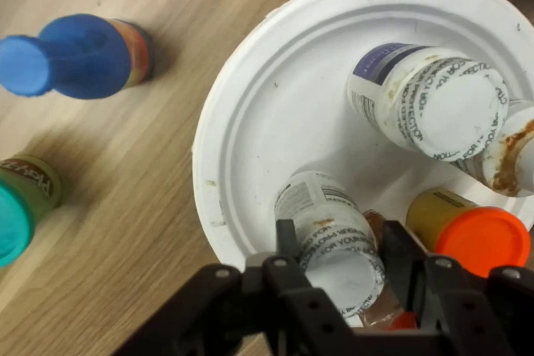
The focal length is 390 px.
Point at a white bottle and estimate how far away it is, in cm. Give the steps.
Location: (429, 95)
Opposite edges: (409, 149), (443, 47)
Span in the image = √((443 − 409)² + (149 − 47)²) = 108 px
Real span ≈ 4.4 cm
Distance from the camera = focal length × real span / span in the image = 390 × 4.4 / 108 = 15.9 cm
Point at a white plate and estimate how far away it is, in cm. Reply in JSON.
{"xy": [280, 125], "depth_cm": 23.0}
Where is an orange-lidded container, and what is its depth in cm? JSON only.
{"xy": [472, 232], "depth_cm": 20.3}
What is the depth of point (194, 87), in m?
0.220
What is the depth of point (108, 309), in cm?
27.1
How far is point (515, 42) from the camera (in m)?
0.202
